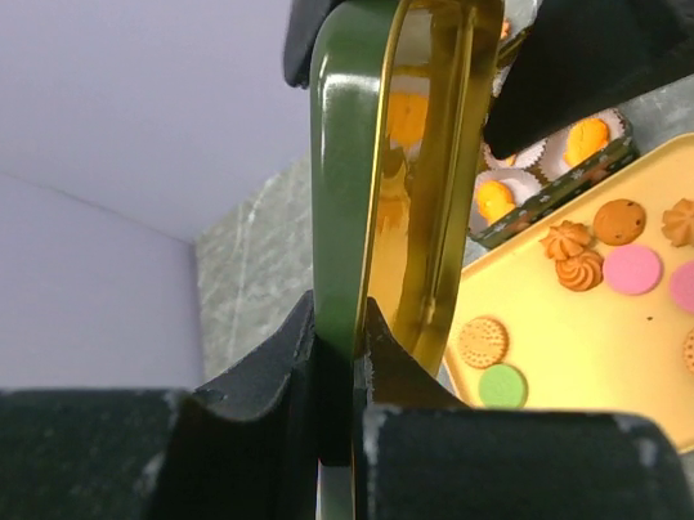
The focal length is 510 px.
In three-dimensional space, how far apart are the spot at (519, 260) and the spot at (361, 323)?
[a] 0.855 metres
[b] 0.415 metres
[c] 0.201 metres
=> b
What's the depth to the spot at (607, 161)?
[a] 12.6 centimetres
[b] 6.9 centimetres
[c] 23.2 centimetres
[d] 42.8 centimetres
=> d
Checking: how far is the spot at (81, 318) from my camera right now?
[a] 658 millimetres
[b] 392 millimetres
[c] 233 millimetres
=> a
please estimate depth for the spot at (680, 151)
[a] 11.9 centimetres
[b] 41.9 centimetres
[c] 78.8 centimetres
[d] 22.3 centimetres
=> b
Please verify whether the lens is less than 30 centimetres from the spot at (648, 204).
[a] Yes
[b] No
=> b
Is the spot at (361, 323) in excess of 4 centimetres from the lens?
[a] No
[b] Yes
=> b
